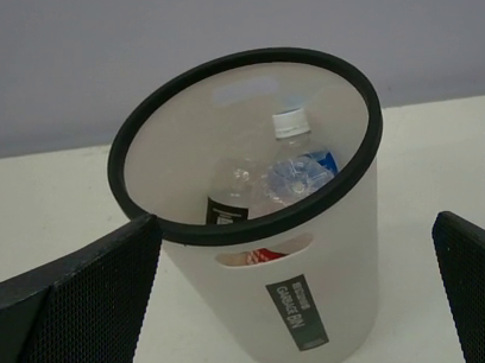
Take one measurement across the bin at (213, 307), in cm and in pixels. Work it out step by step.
Actual size ≈ 26.7 cm
Opposite edges: (241, 348), (247, 51)
Size in pixels = √((247 − 241)² + (348 − 51)²) = 297 px
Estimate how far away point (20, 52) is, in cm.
67.6
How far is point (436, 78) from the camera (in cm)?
70.0
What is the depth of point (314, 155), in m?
0.42
